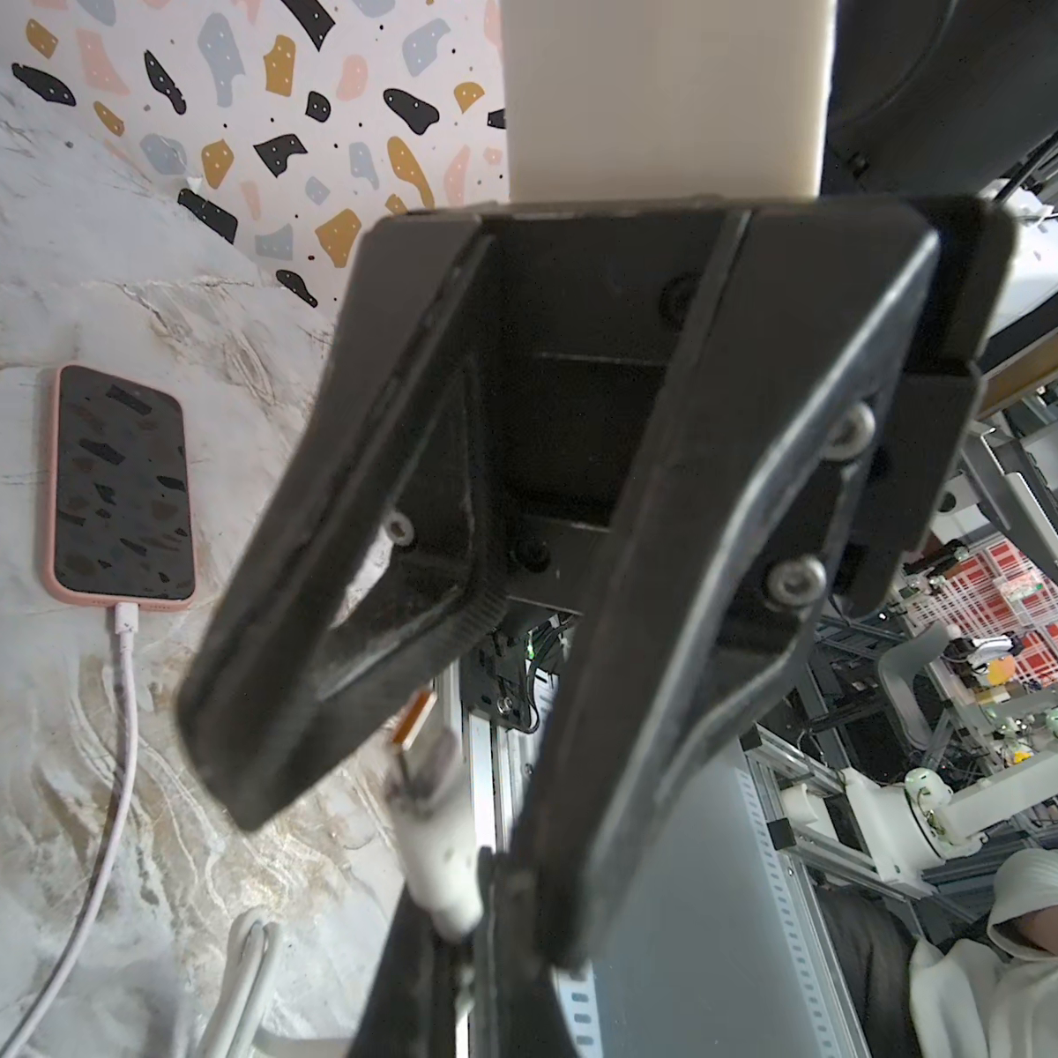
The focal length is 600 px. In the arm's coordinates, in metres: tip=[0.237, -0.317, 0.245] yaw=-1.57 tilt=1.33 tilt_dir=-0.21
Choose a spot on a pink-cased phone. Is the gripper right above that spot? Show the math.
Pink-cased phone: pixel (123, 488)
Going straight down, the gripper lands at: (59, 1052)
Offset right in the picture ≈ -0.074 m, ignoring height (the point only appears right of the landing spot because of the viewpoint)
Offset up in the picture ≈ 0.234 m
Picture right, in the arm's axes = (cos(yaw), sin(yaw)) = (cos(-1.57), sin(-1.57)) = (0.001, -1.000)
Picture up, in the arm's axes = (-sin(yaw), cos(yaw)) = (1.000, 0.001)
Move = offset right × picture right + offset up × picture up = -0.074 × (0.001, -1.000) + 0.234 × (1.000, 0.001) = (0.234, 0.074) m
Goal = tip + move = (0.237, -0.317) + (0.234, 0.074) = (0.471, -0.243) m
Distance to move = √(0.234² + 0.074²) = 0.245 m
Lined up (within 0.02 m)? 0.245 ≥ 0.02, so no
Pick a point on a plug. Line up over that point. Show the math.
Plug: pixel (441, 844)
Going straight down, the gripper lands at: (59, 1052)
Offset right in the picture ≈ -0.025 m, ignoring height (the point only appears right of the landing spot because of the viewpoint)
Offset up in the picture ≈ -0.007 m, ignoring height (the point only appears above the landing spot because of the viewpoint)
Picture right, in the arm's axes = (cos(yaw), sin(yaw)) = (cos(-1.57), sin(-1.57)) = (0.001, -1.000)
Picture up, in the arm's axes = (-sin(yaw), cos(yaw)) = (1.000, 0.001)
Move = offset right × picture right + offset up × picture up = -0.025 × (0.001, -1.000) + (-0.007) × (1.000, 0.001) = (-0.007, 0.025) m
Goal = tip + move = (0.237, -0.317) + (-0.007, 0.025) = (0.230, -0.292) m
Distance to move = √((-0.007)² + 0.025²) = 0.026 m
Lined up already (within 0.02 m)? 0.026 ≥ 0.02, so no
